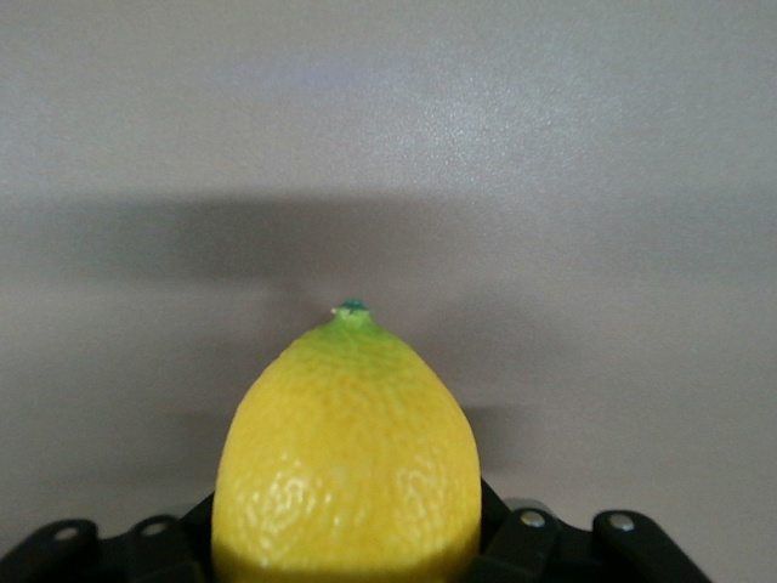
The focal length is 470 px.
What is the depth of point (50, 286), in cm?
16.4
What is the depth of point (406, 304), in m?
0.166
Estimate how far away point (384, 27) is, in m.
0.147
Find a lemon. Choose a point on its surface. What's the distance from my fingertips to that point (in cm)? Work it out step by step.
Where the fingertips would meet: pixel (360, 464), depth ≈ 16.4 cm
Lemon: pixel (349, 479), depth ≈ 9.0 cm
Ahead = object depth − fingertip depth = 9.0 − 16.4 = -7.4 cm
Right of the fingertips ≈ 0.3 cm
Down from the fingertips ≈ -2.4 cm
Total distance = √(ahead² + right² + down²) = √((-7.4)² + 0.3² + (-2.4)²) = 7.8 cm
